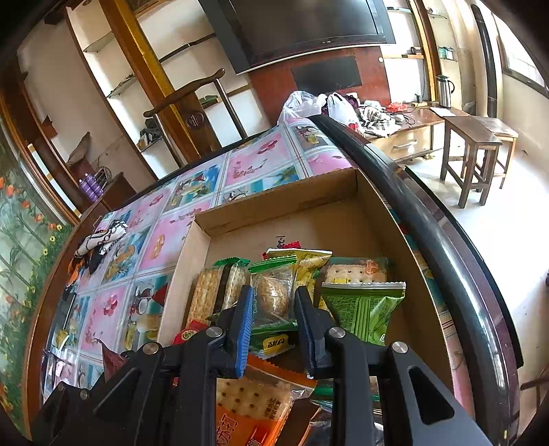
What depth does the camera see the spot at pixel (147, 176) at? 152.1 cm
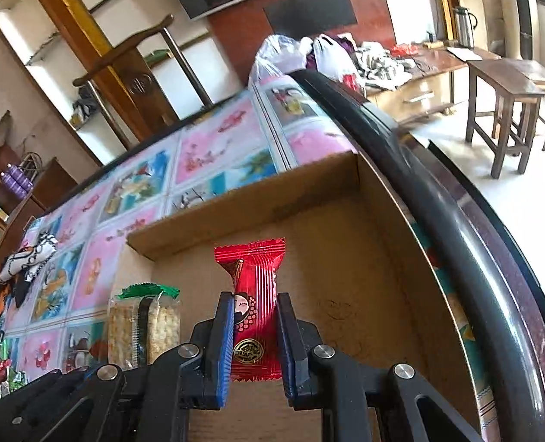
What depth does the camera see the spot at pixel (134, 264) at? 20.8 cm
